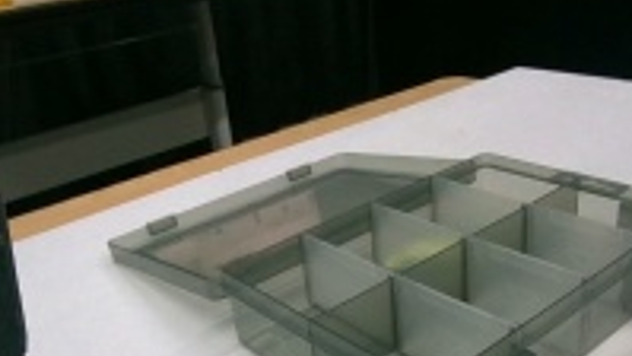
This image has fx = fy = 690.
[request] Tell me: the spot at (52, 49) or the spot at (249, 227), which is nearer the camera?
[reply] The spot at (249, 227).
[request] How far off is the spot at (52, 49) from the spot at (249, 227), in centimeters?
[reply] 162.3 cm.
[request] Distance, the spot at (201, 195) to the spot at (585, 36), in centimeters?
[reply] 67.9 cm.
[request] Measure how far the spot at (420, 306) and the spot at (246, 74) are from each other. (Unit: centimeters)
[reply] 188.0 cm.
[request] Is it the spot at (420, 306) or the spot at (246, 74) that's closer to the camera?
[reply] The spot at (420, 306).
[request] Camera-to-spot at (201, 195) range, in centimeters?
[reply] 52.6 cm.
